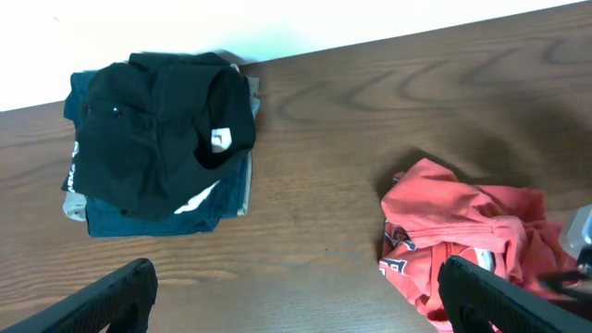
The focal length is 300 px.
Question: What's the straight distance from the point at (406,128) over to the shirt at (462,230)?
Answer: 0.200 m.

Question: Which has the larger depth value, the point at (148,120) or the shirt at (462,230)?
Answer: The point at (148,120).

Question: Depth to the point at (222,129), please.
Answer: 0.396 m.

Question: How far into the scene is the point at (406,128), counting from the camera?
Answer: 0.481 m.

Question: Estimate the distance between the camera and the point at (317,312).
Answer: 0.420 m.

